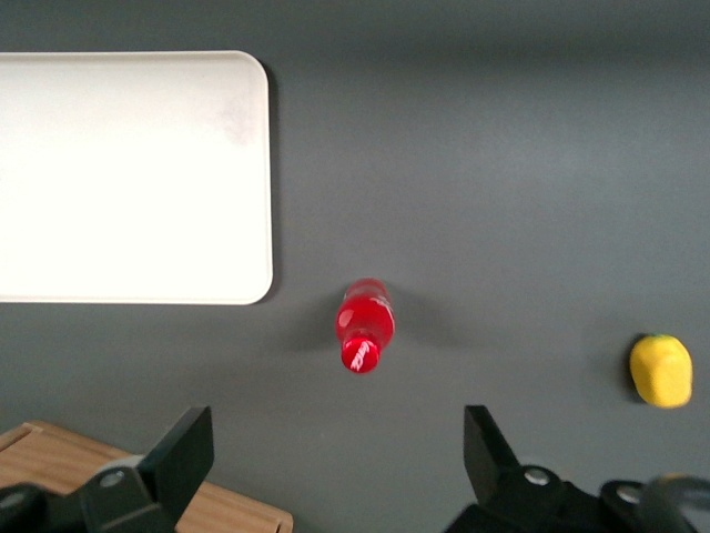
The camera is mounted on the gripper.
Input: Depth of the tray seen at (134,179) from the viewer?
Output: 46.6 cm
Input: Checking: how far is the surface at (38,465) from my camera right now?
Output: 45.0 cm
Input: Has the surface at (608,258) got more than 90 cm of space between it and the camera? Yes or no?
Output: no
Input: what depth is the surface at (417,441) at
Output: 49.7 cm
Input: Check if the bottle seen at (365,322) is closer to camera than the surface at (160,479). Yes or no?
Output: no
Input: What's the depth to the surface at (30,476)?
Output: 43.5 cm
